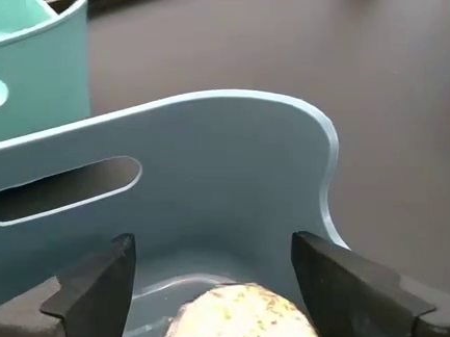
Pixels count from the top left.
Query: Would a 3 cm advance of the TCP along its approach vector fall short of the blue-grey tray near x=187, y=178?
(A) Yes
(B) No
Result: B
Query: Tell me whether the hand should shift up or down, as the wrist camera sees it, to point at the blue-grey tray near x=187, y=178.
(A) down
(B) up
Result: B
Query: Estimate the camera's range to the speckled pinkish cork-like lid near x=244, y=328.
(A) 7 cm
(B) 2 cm
(C) 13 cm
(D) 4 cm
Result: A
